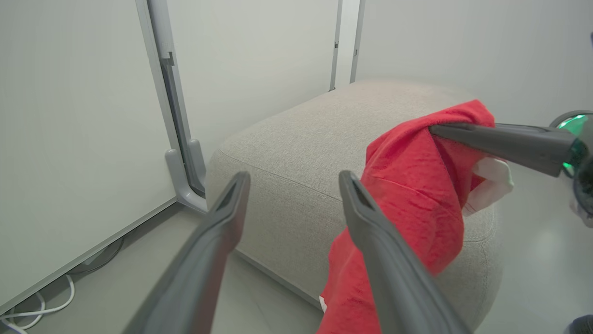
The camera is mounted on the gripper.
From the lens, the garment at (x=413, y=188) is about 17 cm away.
Between the surface at (x=162, y=219) and the surface at (x=313, y=20), the one more in the foreground is the surface at (x=162, y=219).
The camera sees the surface at (x=388, y=161) at a depth of 19 cm.
From the lens, the surface at (x=472, y=262) is about 29 cm away.
The z-distance from the camera to the surface at (x=202, y=207) is 74 cm.
The surface at (x=458, y=197) has a depth from the camera of 17 cm.
The depth of the surface at (x=507, y=87) is 99 cm.
